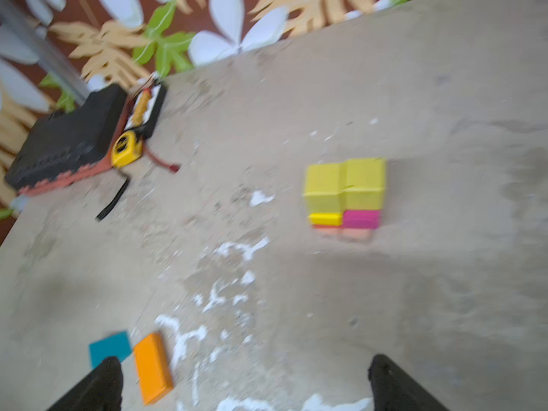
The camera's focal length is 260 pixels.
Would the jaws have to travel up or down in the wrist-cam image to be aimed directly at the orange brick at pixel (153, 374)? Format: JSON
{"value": "down"}
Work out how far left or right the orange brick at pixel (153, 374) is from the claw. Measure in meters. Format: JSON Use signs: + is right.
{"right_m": -0.089}
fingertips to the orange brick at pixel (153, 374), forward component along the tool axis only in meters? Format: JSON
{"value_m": 0.107}
